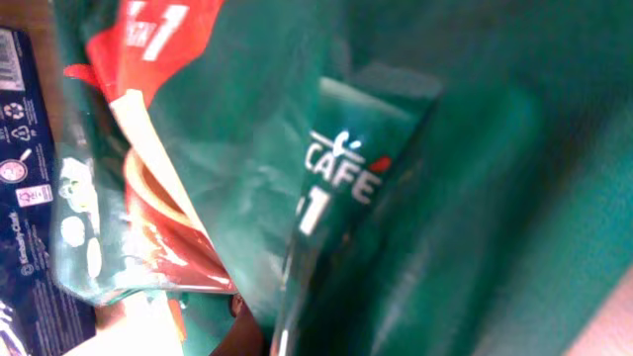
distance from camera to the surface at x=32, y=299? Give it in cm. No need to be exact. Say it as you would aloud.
twenty-four centimetres
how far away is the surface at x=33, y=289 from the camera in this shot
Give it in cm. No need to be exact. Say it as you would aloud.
twenty-four centimetres
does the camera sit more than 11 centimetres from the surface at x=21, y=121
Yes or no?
yes
